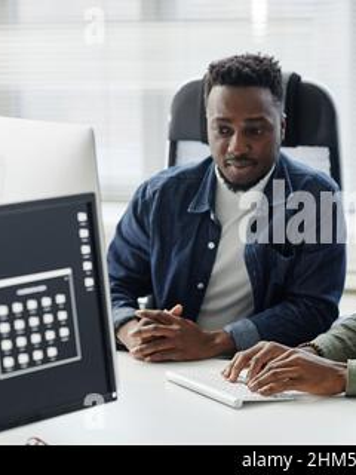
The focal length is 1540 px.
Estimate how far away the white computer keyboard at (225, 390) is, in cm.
234.4
